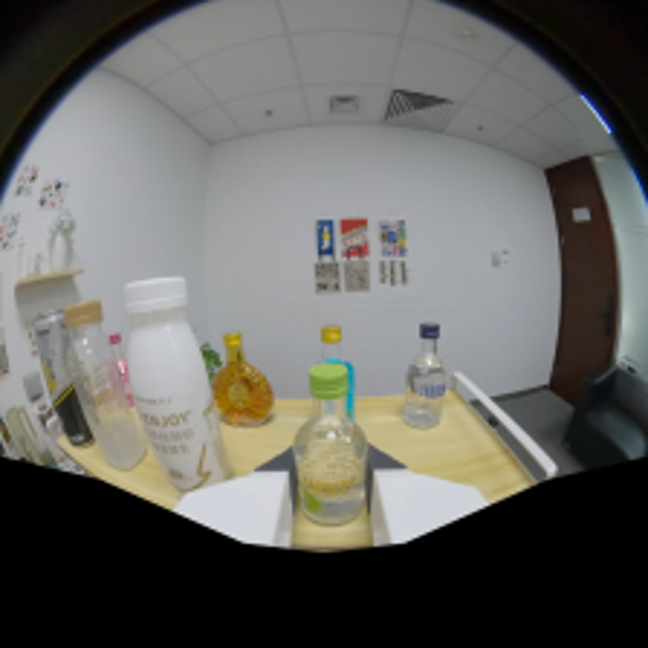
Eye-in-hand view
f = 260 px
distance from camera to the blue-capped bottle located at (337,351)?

roughly 21.8 centimetres

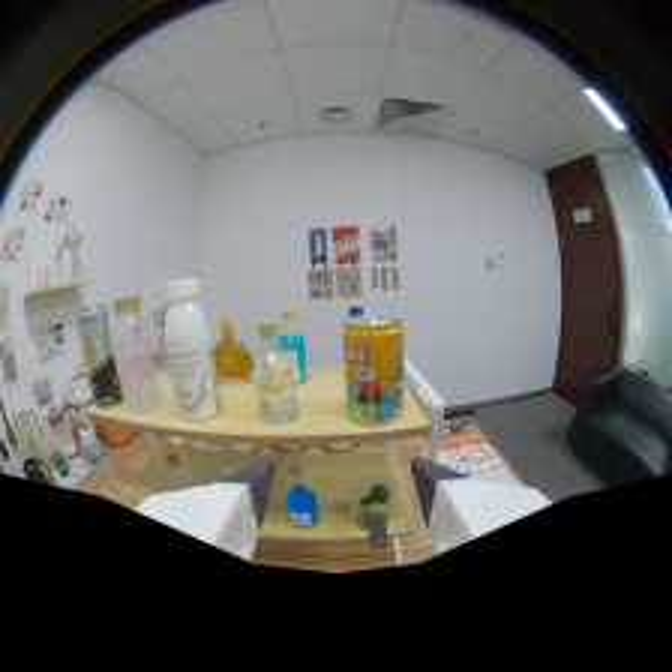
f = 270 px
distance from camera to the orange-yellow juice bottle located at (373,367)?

roughly 21.7 centimetres

